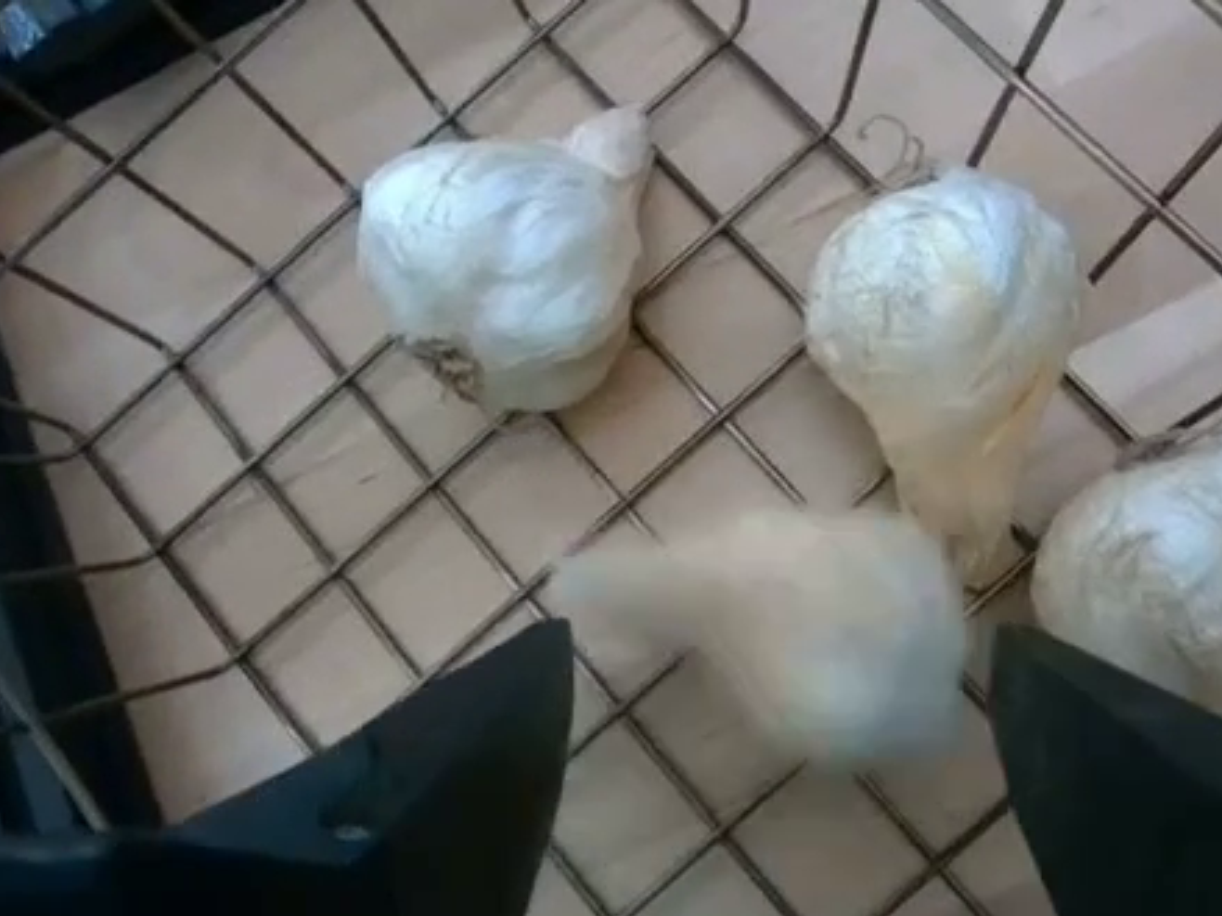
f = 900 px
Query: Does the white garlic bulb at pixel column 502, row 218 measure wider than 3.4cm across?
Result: yep
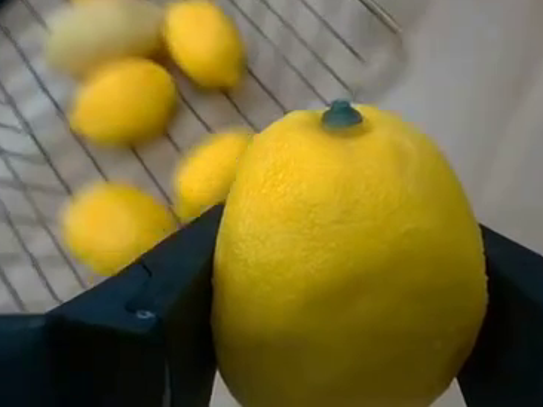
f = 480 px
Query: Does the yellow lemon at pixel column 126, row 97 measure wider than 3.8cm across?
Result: yep
